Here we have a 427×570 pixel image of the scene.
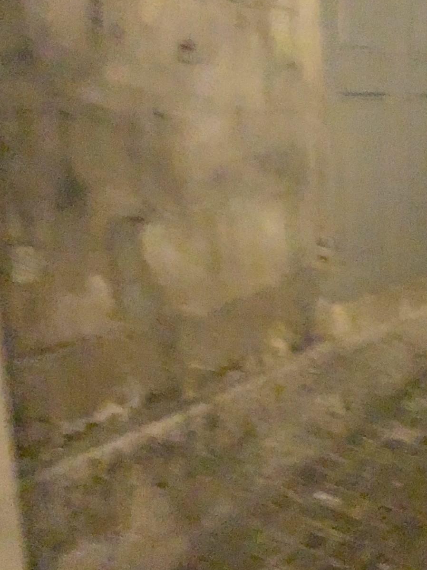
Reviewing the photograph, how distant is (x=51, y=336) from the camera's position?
196 cm

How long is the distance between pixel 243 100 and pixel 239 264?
0.53 meters

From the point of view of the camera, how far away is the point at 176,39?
2.20 m

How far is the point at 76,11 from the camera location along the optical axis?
1.92 m

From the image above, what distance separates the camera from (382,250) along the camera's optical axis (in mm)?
3257

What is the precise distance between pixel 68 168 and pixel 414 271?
6.68 ft

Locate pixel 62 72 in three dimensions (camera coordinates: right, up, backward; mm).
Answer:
(-378, 532, -1913)

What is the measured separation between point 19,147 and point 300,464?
1.57 meters

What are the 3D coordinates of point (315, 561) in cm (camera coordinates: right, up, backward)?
(31, -83, -226)

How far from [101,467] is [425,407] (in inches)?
60.3

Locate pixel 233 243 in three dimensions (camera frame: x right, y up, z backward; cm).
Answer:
(6, 14, -249)

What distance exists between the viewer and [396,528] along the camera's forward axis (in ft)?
7.78

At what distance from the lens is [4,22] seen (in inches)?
69.9

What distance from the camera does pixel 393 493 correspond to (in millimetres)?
2557

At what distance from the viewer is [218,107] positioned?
7.78ft

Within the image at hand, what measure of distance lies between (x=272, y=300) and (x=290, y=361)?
0.86 ft

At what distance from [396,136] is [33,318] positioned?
1.97m

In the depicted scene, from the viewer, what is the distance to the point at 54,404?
199 centimetres
